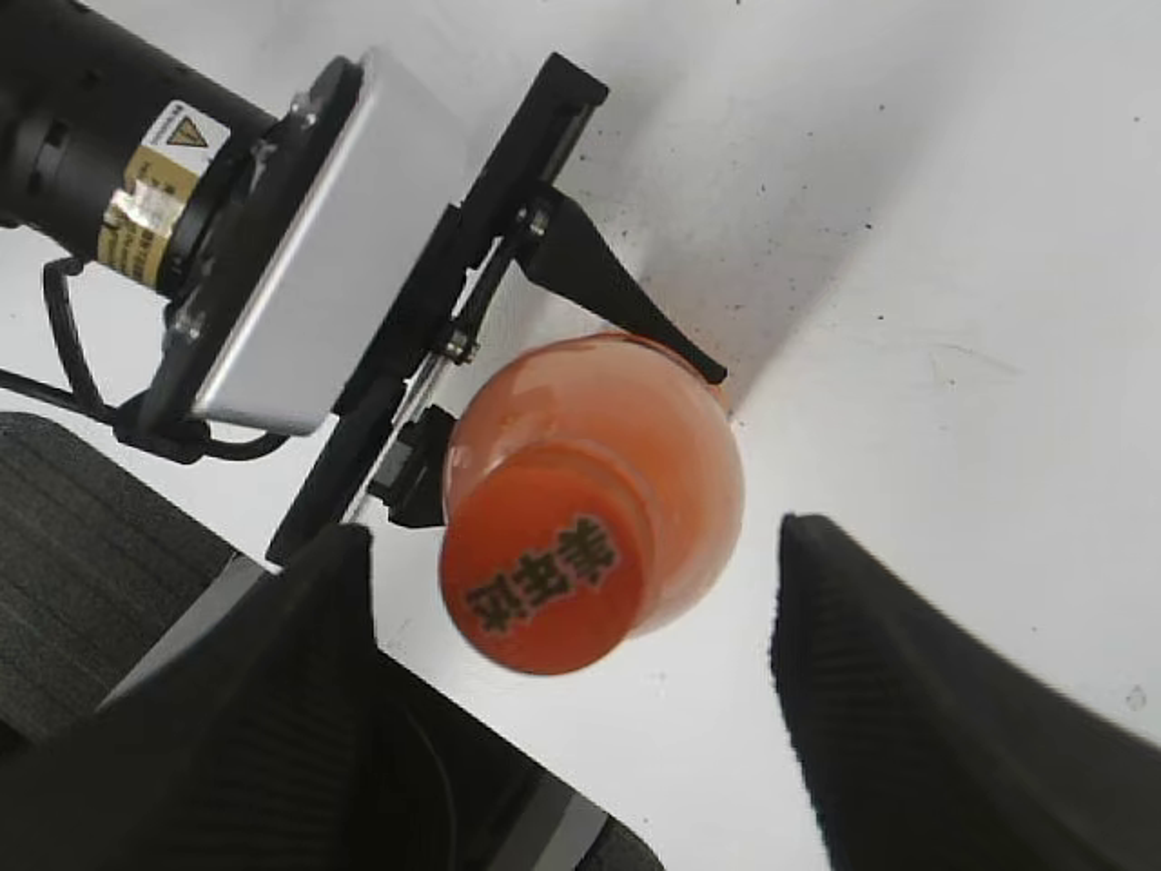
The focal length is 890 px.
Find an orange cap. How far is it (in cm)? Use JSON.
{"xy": [546, 545], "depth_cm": 11.8}
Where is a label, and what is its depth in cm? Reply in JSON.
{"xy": [184, 140], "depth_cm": 21.1}
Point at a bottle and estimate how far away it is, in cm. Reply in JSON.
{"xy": [594, 467], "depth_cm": 12.5}
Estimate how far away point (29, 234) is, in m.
0.38
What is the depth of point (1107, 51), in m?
0.33
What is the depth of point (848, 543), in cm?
10.9
